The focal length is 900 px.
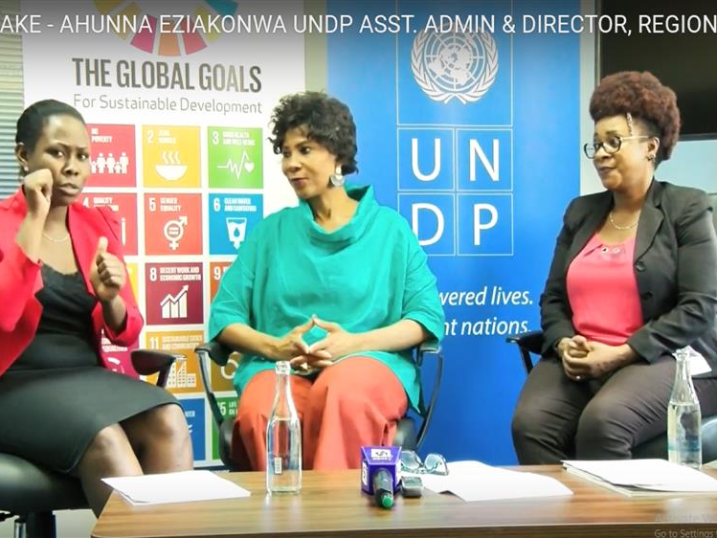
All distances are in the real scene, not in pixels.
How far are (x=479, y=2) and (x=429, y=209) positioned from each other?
0.85 m

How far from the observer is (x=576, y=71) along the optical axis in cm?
363

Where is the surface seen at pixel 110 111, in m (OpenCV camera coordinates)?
(-0.89, -0.56, 3.18)

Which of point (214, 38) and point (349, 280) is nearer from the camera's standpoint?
point (349, 280)

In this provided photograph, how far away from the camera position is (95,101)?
3166mm

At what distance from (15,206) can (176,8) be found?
1166 millimetres

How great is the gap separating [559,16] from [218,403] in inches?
79.9

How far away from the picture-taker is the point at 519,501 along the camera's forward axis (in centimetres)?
168

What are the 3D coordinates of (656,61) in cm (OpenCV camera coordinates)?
(110, -77, 336)

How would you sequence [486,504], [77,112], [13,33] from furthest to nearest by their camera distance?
[13,33] → [77,112] → [486,504]

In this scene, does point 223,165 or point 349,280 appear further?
point 223,165

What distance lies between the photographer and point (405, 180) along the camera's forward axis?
3.47 meters

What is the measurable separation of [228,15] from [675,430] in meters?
2.14

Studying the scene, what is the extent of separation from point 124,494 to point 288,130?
1.54m

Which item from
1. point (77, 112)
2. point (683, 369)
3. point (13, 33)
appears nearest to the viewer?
point (683, 369)

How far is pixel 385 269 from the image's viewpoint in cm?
285

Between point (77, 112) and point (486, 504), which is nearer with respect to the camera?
point (486, 504)

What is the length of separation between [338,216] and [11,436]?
1.25 meters

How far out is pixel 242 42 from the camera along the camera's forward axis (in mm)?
3326

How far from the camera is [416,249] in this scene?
2.92 m

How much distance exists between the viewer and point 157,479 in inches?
71.1

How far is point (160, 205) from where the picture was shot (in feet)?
10.7

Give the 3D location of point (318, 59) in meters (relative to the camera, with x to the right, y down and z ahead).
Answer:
(-0.15, -0.80, 3.42)
